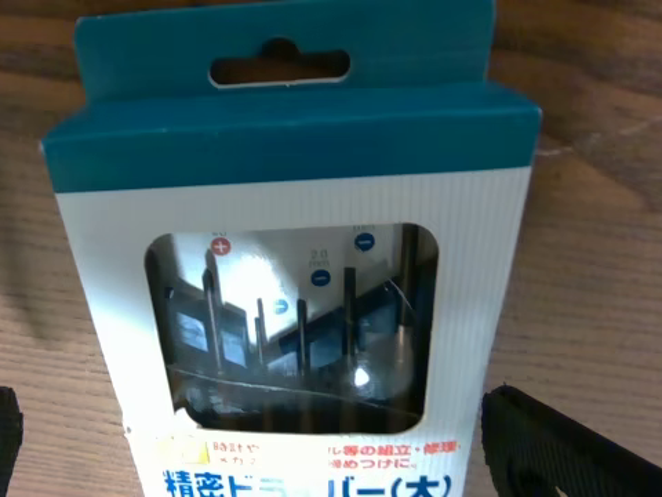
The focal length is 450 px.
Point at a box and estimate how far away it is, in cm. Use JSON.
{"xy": [291, 213], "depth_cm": 7.3}
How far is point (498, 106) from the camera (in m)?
0.066
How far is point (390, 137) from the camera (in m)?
0.067
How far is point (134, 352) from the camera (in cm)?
8.8
